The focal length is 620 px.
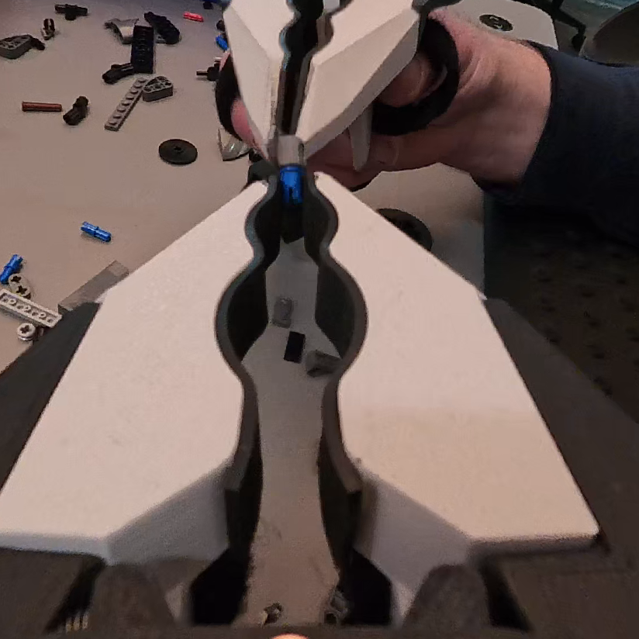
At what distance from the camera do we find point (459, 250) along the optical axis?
1.246ft

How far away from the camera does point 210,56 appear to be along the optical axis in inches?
18.28

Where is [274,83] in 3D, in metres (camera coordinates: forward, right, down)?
(0.158, -0.012, -0.064)

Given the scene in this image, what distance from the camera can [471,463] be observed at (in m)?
0.074

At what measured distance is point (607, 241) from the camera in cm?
38.4

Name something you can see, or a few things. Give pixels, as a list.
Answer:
- small blue pin (289,188)

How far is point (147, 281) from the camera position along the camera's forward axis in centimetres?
9.8

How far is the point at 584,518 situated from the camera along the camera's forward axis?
6.9 centimetres

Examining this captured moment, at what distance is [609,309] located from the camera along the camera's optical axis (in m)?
0.343

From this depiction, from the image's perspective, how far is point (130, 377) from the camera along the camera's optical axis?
82 mm
